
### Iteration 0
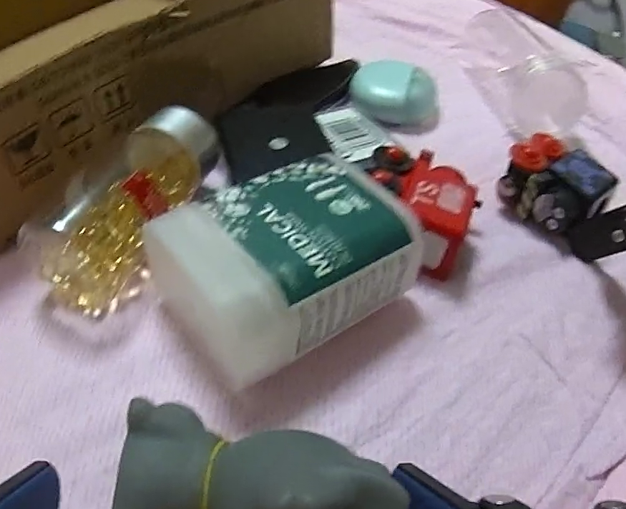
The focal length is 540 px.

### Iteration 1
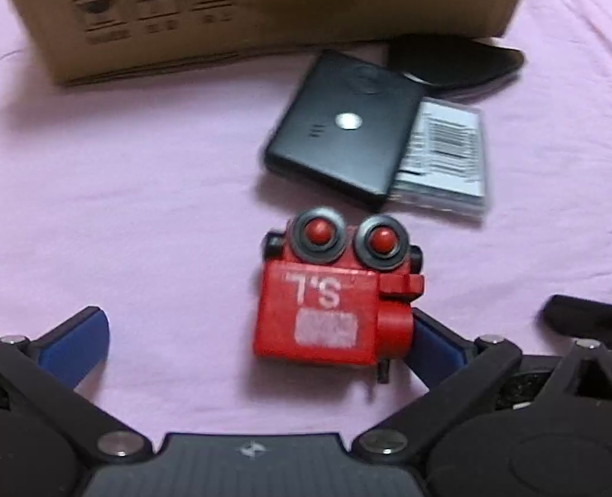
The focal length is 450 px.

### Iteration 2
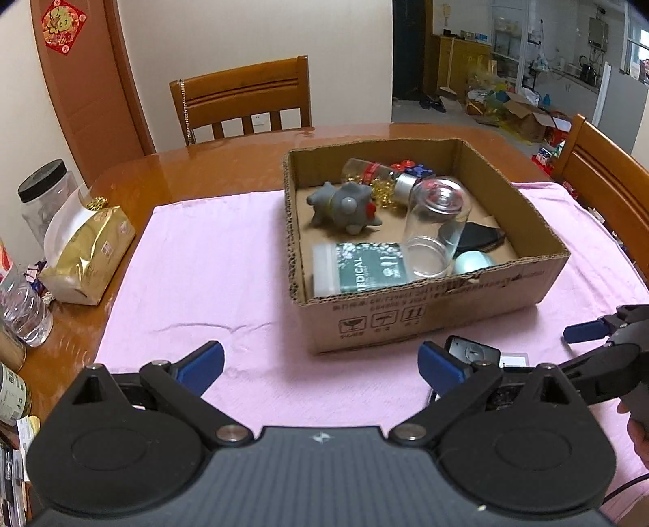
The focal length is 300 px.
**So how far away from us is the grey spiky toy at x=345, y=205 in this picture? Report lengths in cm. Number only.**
28.9

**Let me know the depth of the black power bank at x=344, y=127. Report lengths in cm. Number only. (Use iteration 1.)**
16.4

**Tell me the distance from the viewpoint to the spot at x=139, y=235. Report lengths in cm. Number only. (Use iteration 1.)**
16.0

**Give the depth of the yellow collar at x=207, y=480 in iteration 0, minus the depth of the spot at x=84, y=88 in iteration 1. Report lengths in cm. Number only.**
-7.0

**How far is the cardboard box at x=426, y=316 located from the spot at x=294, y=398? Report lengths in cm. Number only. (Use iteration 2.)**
12.2

